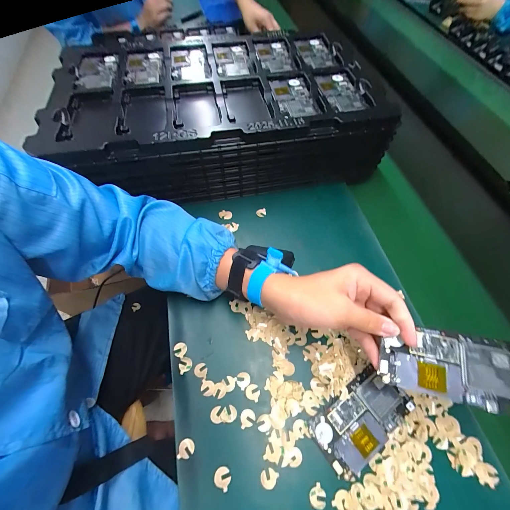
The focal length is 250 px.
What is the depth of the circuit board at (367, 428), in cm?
29.5
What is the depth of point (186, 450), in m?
0.279
